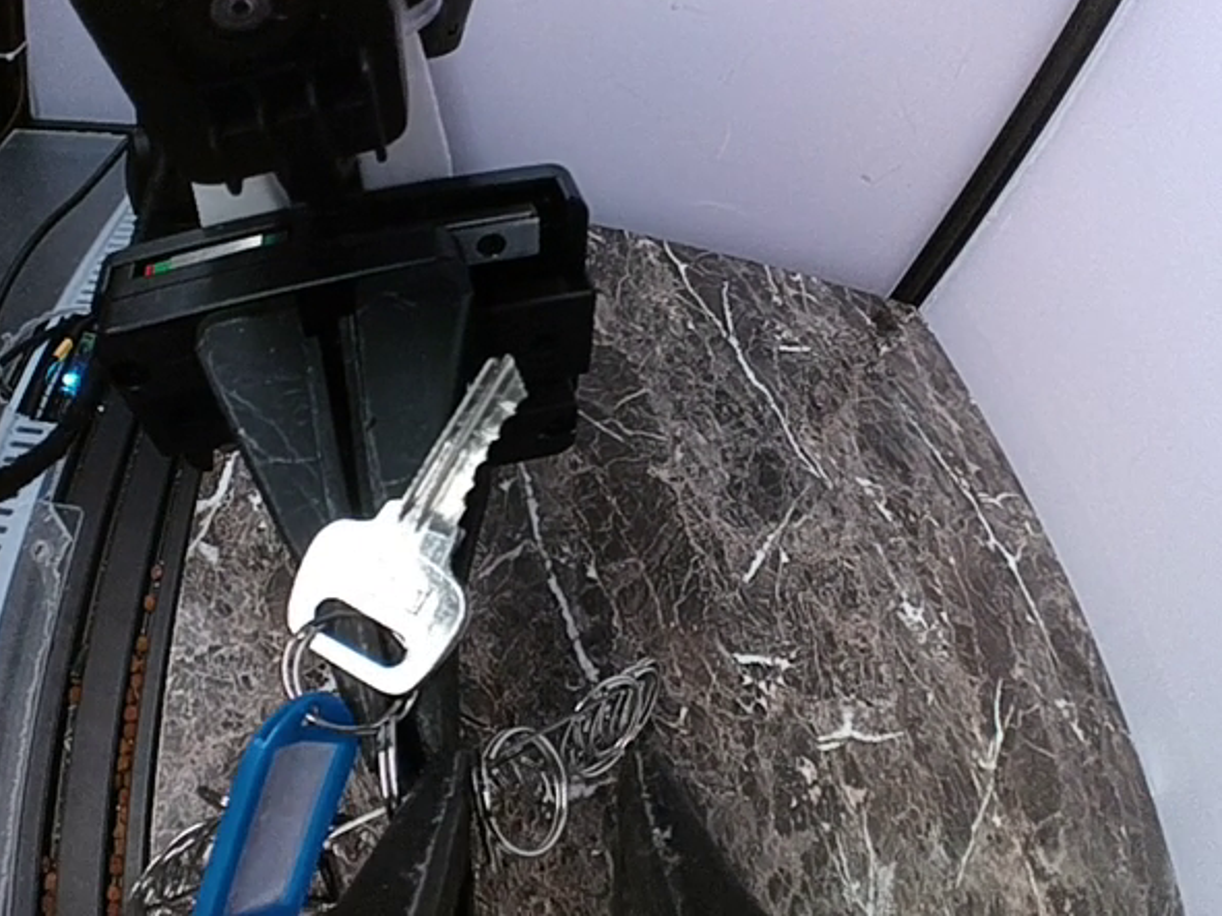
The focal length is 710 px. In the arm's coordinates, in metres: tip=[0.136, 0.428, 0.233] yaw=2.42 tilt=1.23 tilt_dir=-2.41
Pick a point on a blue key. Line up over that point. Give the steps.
Blue key: pixel (296, 766)
Spot straight below the gripper: (380, 894)
Offset right in the image: about -0.035 m
Offset up in the image: about -0.003 m
Image right, in the arm's axes = (cos(yaw), sin(yaw)) = (cos(2.42), sin(2.42)) = (-0.751, 0.661)
Image up, in the arm's axes = (-sin(yaw), cos(yaw)) = (-0.661, -0.751)
Move = offset right * image right + offset up * image up = -0.035 * (-0.751, 0.661) + (-0.003) * (-0.661, -0.751) = (0.028, -0.021) m
New position = tip + move = (0.136, 0.428) + (0.028, -0.021) = (0.164, 0.407) m
Distance to move = sqrt(0.028^2 + (-0.021)^2) = 0.035 m
Lined up to begin with (within 0.02 m)? 0.035 >= 0.02, so no
